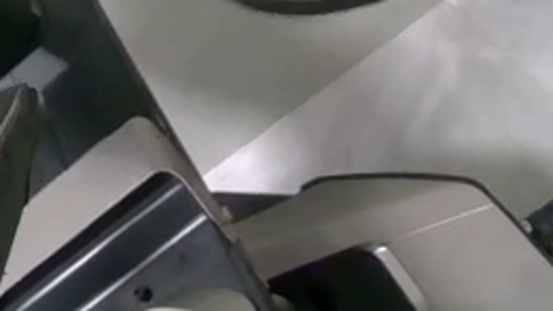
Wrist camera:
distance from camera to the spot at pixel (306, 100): 975 mm
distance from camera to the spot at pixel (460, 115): 850 mm
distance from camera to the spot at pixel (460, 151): 830 mm
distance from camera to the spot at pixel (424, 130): 865 mm
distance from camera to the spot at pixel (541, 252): 718 mm
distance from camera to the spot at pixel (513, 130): 810 mm
